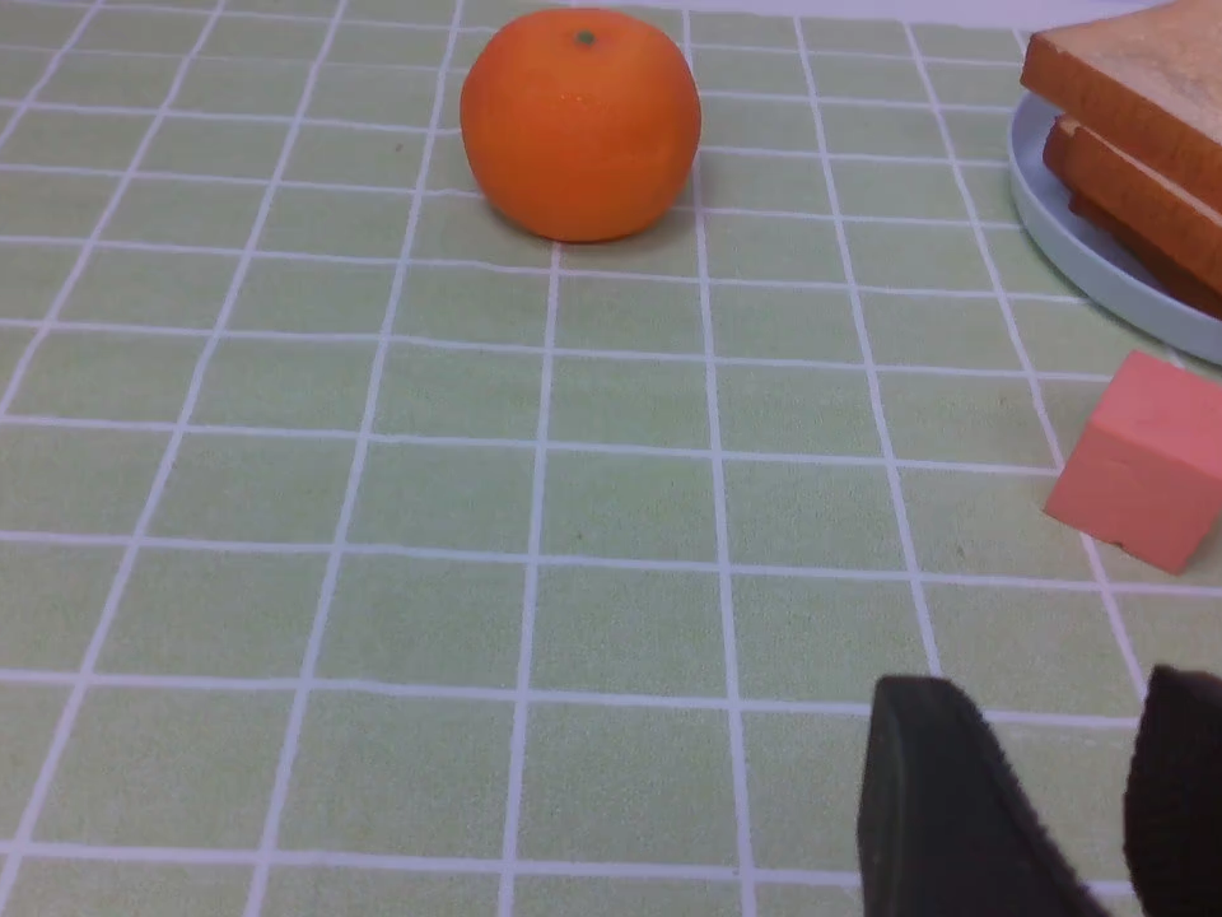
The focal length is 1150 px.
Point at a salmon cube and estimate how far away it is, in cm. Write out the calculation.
Position in the image: (1157, 462)
Edge pixels: (1117, 544), (1197, 375)
Apparent size = √((1197 − 1117)² + (544 − 375)²) = 187 px
Real size ≈ 4.6 cm
Depth = focal length × real size ÷ apparent size = 1150 × 4.6 ÷ 187 = 28.3 cm
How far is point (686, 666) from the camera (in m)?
0.258
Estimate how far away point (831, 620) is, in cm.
27.0
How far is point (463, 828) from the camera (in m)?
0.228
